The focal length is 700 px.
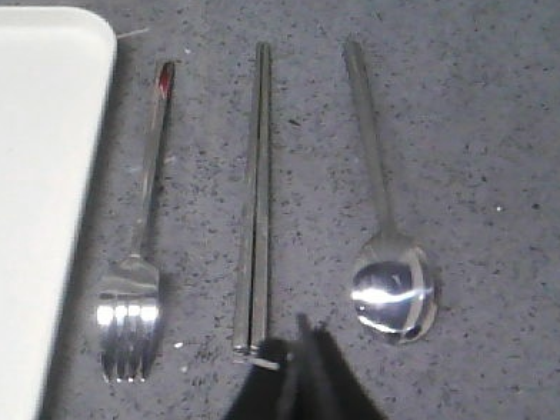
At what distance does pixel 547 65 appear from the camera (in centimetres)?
38.5

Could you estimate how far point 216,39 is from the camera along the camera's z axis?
1.315ft

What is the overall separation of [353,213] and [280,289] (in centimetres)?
5.3

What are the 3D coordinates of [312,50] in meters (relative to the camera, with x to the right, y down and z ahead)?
(0.018, -0.090, 0.395)

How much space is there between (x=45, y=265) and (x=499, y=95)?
244mm

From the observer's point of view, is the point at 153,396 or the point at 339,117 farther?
the point at 339,117

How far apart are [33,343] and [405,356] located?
0.152 meters

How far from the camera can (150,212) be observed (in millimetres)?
332

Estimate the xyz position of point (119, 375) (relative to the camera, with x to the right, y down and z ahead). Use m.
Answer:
(-0.064, 0.066, 0.285)

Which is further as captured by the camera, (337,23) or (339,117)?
(337,23)

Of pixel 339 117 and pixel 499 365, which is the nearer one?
pixel 499 365

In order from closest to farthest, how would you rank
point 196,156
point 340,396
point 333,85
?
point 340,396 → point 196,156 → point 333,85

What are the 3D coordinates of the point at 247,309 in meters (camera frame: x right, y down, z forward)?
(-0.014, 0.042, 0.301)

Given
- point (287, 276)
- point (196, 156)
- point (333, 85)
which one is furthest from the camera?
point (333, 85)

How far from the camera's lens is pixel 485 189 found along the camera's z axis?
0.337 meters

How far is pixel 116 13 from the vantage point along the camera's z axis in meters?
0.414

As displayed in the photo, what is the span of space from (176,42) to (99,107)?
0.237ft

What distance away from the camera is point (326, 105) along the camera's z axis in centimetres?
37.0

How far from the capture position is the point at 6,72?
383mm

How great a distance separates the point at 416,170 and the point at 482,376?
0.348ft

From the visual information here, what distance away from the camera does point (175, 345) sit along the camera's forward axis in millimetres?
293

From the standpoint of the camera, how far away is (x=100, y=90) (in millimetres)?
360

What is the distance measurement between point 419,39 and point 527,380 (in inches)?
7.98
